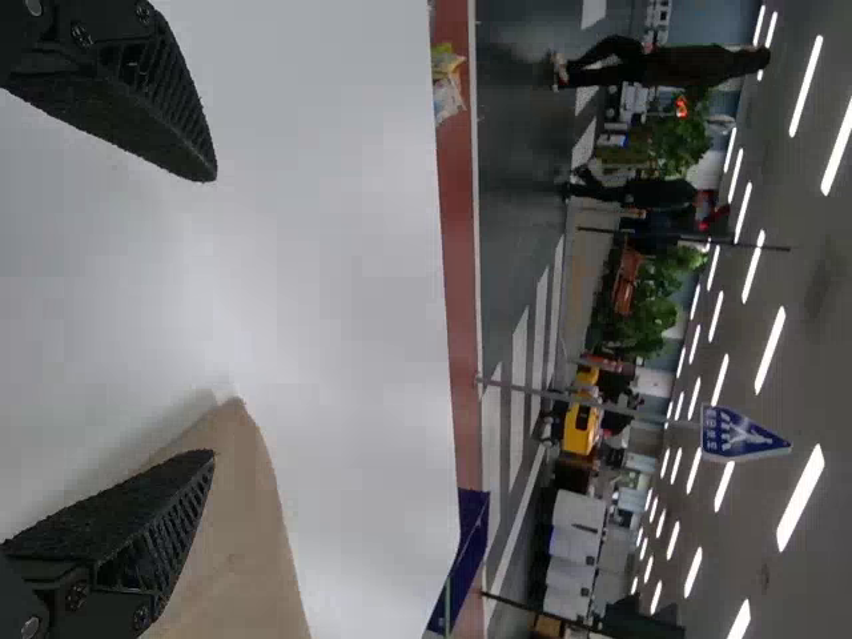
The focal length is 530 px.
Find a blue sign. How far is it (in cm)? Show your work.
Pixel: (732, 438)
Edges: (702, 433), (772, 433)
Apparent size = 772 − 702 = 70 px
True size ≈ 41.2 cm
Distance = focal length × true size ÷ apparent size = 530 × 41.2 ÷ 70 = 311.9 cm
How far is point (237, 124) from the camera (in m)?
0.329
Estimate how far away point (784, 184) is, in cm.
695.9
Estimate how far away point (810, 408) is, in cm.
491.6
